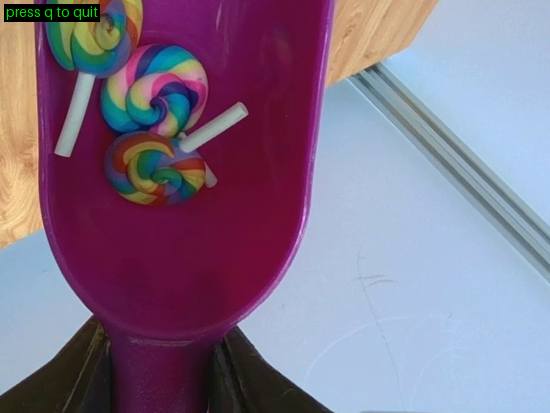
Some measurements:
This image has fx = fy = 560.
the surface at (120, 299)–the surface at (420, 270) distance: 59 cm.
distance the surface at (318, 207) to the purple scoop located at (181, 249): 56 cm.
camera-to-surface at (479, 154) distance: 75 cm.
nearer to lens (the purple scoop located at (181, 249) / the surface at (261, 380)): The surface at (261, 380).
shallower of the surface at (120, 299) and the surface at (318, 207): The surface at (120, 299).
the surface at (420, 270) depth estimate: 67 cm.
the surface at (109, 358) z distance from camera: 10 cm.
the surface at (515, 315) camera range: 67 cm.
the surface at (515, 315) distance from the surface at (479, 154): 20 cm.
